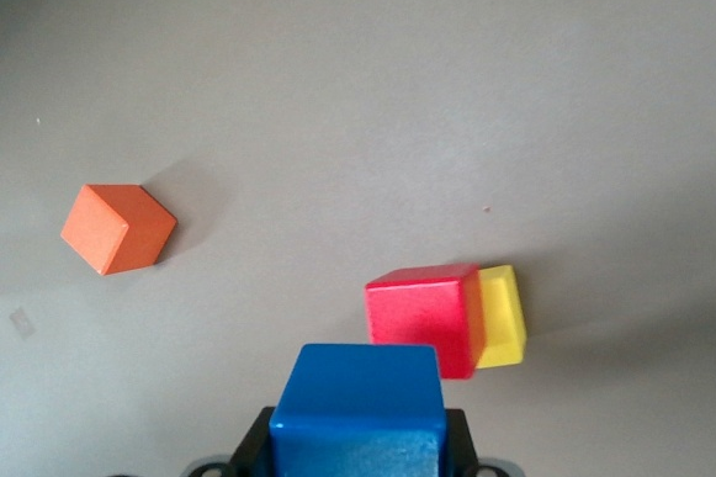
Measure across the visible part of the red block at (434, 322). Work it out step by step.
True size ~ 5.9 cm
Endpoints: (369, 328), (482, 319)
Apparent size = sqrt((482 - 369)**2 + (328 - 319)**2) = 113 px
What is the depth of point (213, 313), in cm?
38.6
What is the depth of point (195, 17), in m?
0.352
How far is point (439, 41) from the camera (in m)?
0.300
